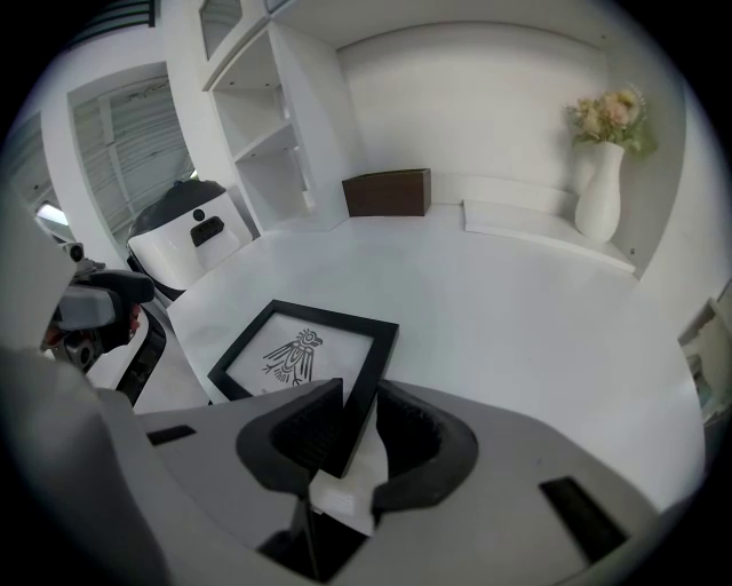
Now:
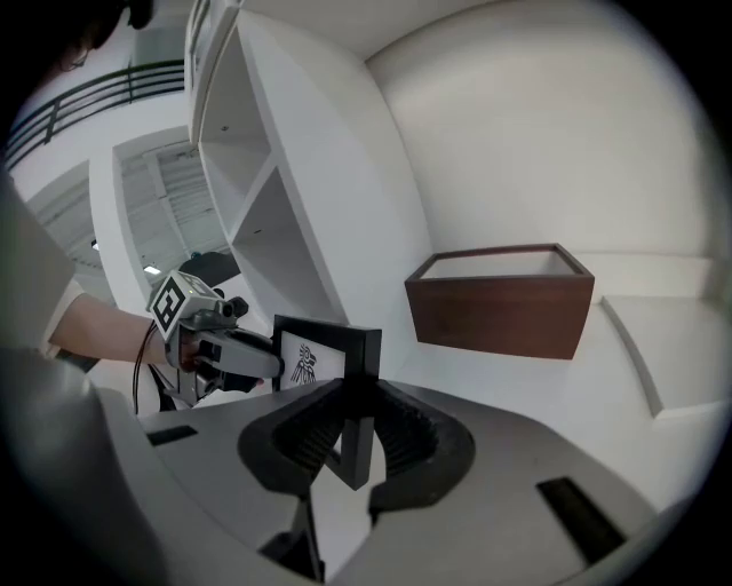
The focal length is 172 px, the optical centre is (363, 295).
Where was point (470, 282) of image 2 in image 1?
[371, 178]
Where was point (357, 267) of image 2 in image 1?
[321, 167]
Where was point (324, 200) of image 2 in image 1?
[310, 139]
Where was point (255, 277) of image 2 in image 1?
[250, 185]
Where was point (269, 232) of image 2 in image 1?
[259, 157]
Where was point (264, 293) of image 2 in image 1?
[255, 197]
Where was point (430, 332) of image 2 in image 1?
[355, 210]
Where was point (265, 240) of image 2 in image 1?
[257, 162]
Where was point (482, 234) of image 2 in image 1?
[391, 164]
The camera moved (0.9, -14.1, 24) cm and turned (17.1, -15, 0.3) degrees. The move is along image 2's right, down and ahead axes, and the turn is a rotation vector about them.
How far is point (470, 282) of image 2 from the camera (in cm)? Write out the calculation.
In image 1: (371, 178)
Lens distortion: too large to triangulate
Estimated depth ≈ 15.7 cm
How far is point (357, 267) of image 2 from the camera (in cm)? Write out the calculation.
In image 1: (321, 167)
Lens distortion: too large to triangulate
Estimated depth ≈ 15.1 cm
